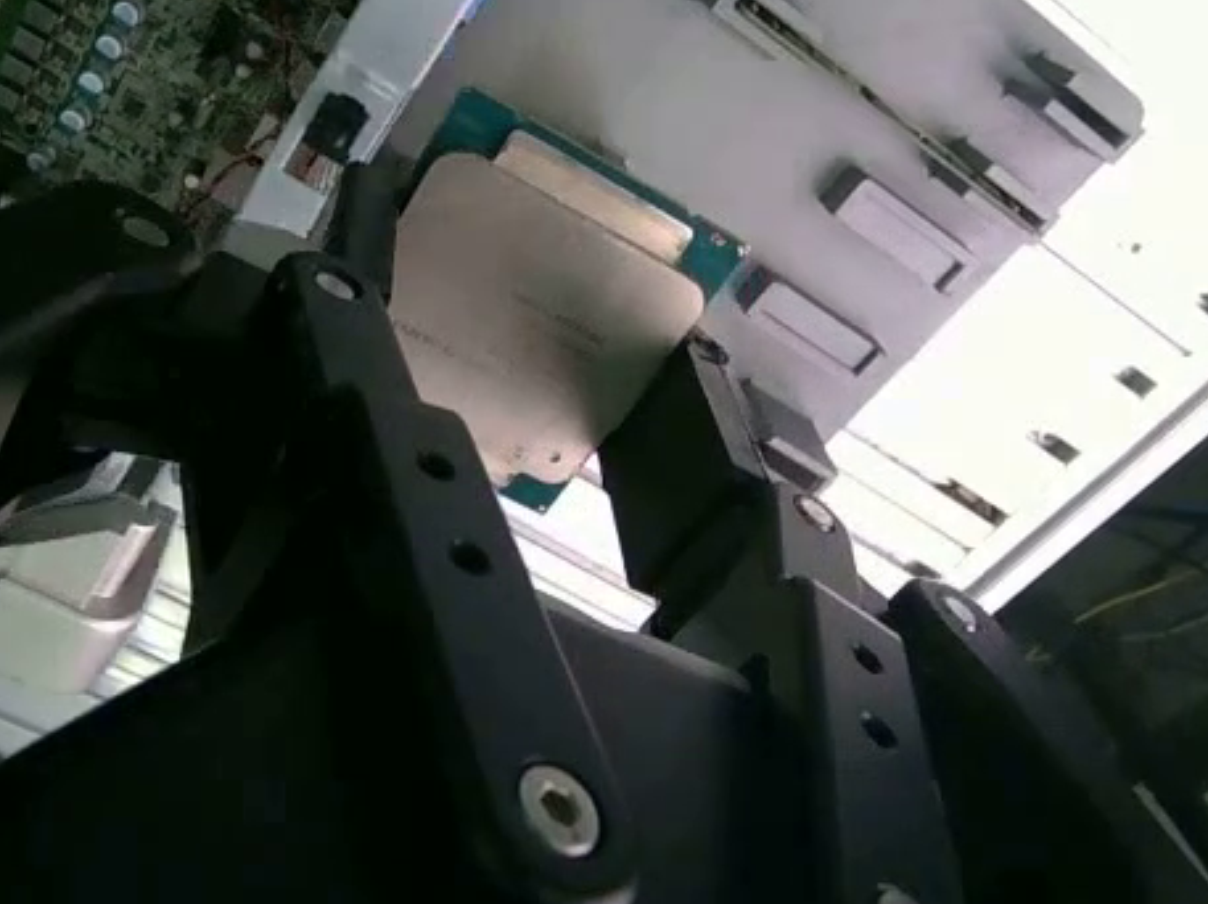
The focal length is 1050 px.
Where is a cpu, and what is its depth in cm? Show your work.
Pixel: (551, 321)
Endpoints: (405, 204), (643, 388)
Apparent size = √((643 − 405)² + (388 − 204)²) = 301 px
Real size ≈ 4.2 cm
Depth = focal length × real size ÷ apparent size = 1050 × 4.2 ÷ 301 = 14.7 cm
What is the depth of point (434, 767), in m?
0.06
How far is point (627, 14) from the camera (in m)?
0.35
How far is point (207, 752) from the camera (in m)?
0.06
